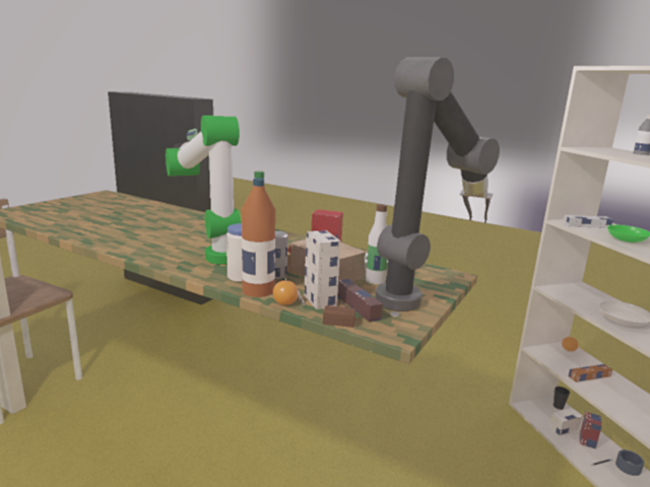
i need the depth for the surface at (359,280)
Round it.
5 feet from the camera.

Compared with the bottle at (258,242), is the surface at (189,147) farther from the camera?
Yes

Which is nearer to us in this shot, the block at (338,316) or the surface at (377,359)?
Should be the block at (338,316).

Estimate, in the real 3D scene, the distance from the surface at (576,427) to the block at (338,316). Round it.
roughly 5 feet

